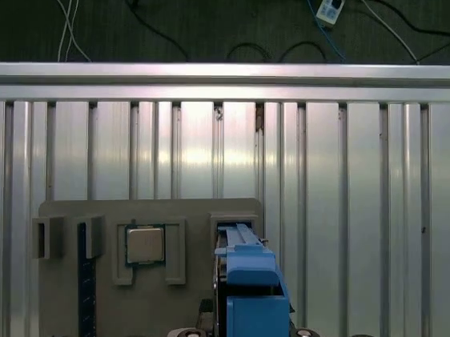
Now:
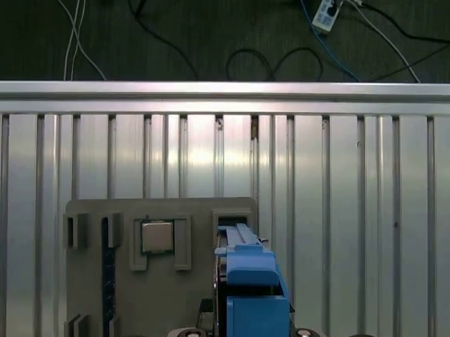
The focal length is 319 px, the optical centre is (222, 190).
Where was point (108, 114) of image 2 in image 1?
[88, 101]
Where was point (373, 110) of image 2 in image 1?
[398, 96]
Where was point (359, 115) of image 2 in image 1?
[381, 103]
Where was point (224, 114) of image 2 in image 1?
[224, 102]
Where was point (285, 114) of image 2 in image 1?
[295, 102]
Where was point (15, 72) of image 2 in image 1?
hidden
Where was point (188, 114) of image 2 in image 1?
[182, 102]
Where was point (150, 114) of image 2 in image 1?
[138, 101]
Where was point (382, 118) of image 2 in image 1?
[408, 105]
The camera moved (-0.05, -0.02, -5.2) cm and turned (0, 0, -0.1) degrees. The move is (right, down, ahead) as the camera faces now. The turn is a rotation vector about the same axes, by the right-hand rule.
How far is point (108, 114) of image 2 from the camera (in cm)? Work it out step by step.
In image 1: (88, 101)
Lens distortion: small
With the camera's turn undone = (88, 101) rotated by (0, 0, 0.1) degrees = (88, 101)
Parallax in x = 88 - 108 = -20 px
Pixels from centre = 88 - 222 = -134 px
Depth = (focal length · move right - pixels from centre · move ahead) / parallax = (319 · (-0.05) - (-134) · (-5.2)) / (-20) = (-15.95 - 696.8) / (-20) = -712.75 / (-20) = 35.6 cm
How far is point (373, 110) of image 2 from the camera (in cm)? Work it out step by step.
In image 1: (398, 96)
Lens distortion: small
With the camera's turn undone = (398, 96) rotated by (0, 0, 0.1) degrees = (398, 96)
Parallax in x = 398 - 373 = 25 px
Pixels from centre = 398 - 222 = 176 px
Depth = (focal length · move right - pixels from centre · move ahead) / parallax = (319 · (-0.05) - 176 · (-5.2)) / 25 = (-15.95 - (-915.2)) / 25 = 899.25 / 25 = 36.0 cm
